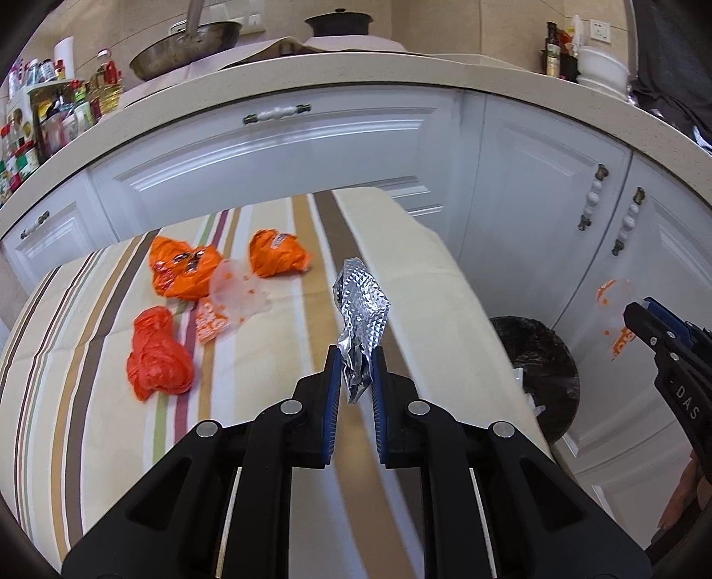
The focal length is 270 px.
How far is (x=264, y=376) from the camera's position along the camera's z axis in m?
0.176

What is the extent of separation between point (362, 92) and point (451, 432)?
1.777ft

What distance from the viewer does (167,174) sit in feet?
1.267

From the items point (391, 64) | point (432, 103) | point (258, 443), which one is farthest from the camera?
point (432, 103)

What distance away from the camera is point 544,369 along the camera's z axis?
450 millimetres

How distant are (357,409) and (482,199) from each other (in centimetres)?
59.8

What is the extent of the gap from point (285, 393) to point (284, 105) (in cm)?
45.5

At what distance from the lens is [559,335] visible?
0.456 meters

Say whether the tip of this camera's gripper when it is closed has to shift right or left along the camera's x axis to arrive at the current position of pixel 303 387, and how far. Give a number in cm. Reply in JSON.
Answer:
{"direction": "left", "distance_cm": 1.9}

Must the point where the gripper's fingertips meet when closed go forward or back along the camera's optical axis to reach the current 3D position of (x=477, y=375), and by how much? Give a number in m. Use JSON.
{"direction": "forward", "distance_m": 0.038}

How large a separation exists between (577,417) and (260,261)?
0.686 metres

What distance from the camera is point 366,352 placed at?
11.3 cm

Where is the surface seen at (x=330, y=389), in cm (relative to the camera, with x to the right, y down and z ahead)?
(-0.9, 3.4, 8.8)

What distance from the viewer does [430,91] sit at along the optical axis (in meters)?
0.459

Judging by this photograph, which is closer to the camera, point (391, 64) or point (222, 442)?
point (222, 442)

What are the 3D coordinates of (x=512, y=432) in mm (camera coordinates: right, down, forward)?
(44, 41, 62)

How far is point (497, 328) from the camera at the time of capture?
0.486m

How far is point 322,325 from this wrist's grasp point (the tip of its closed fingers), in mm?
82

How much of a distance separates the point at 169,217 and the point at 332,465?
1.736ft

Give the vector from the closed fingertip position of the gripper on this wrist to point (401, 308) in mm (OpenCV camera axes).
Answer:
(35, -18, 86)

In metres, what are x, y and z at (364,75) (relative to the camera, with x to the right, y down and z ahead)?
(0.012, -0.382, 0.386)

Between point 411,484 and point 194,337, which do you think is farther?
point 194,337

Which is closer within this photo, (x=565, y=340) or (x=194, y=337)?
(x=194, y=337)

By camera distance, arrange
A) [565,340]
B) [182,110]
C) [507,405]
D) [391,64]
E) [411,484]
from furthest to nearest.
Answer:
[565,340] > [391,64] > [182,110] > [507,405] > [411,484]

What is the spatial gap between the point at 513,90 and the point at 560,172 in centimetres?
17.7

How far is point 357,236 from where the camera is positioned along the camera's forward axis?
0.295 m

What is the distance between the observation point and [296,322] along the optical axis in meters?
0.210
